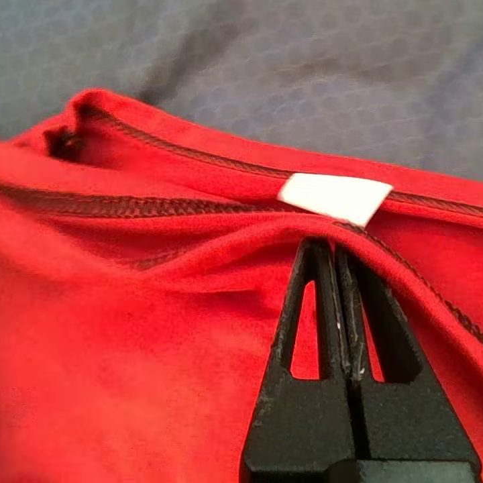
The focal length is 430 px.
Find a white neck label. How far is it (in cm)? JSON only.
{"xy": [336, 196], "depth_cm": 11.8}
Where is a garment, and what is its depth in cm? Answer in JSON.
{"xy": [66, 323], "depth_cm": 13.4}
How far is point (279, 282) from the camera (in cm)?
12.6
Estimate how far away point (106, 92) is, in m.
0.147
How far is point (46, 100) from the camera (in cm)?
16.2
